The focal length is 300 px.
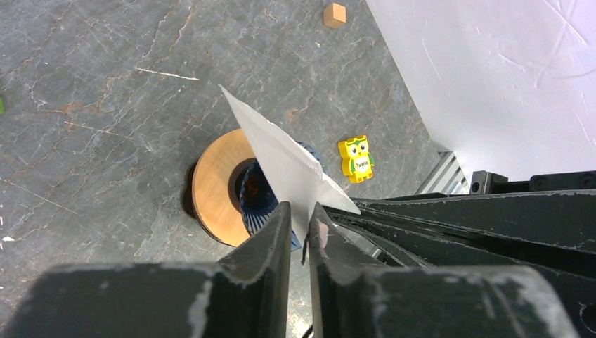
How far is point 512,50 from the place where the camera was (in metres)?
0.47

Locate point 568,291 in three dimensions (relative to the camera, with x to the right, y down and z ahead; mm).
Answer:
(83, 38, 95)

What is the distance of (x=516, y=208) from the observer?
0.11m

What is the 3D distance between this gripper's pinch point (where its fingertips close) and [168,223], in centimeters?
25.1

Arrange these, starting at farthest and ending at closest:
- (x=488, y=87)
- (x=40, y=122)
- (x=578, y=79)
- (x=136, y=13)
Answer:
(x=488, y=87) → (x=578, y=79) → (x=136, y=13) → (x=40, y=122)

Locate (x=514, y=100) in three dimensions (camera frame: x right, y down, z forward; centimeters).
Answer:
(36.0, -11.8, 51.3)

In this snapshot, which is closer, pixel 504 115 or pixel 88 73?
pixel 88 73

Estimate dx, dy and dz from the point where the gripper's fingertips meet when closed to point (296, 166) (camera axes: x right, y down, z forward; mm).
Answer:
(-1, -20, 8)

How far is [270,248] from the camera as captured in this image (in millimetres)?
89

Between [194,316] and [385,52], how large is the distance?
59.7 centimetres

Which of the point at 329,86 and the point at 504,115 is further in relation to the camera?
the point at 504,115

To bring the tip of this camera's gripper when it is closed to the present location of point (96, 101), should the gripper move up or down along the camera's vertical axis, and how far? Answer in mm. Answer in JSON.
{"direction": "up", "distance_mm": 89}

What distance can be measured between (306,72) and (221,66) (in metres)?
0.13

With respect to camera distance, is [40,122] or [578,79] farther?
[578,79]

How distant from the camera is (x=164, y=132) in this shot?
0.35 m

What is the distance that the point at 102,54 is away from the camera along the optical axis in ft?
1.03

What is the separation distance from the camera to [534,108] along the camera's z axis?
499 mm

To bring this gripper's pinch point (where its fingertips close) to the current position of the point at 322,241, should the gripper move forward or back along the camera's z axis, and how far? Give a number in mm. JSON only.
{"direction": "back", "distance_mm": 55}

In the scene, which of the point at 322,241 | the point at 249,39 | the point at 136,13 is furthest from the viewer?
the point at 249,39

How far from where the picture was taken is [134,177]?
0.33 metres

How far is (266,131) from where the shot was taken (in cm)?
16.3

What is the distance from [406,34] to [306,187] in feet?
1.71

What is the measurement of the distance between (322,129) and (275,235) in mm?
381

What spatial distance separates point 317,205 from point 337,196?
18 millimetres

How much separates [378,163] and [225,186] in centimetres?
32.5

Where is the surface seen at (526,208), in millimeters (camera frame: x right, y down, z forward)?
(82, 14, 111)

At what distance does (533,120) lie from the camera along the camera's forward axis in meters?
0.51
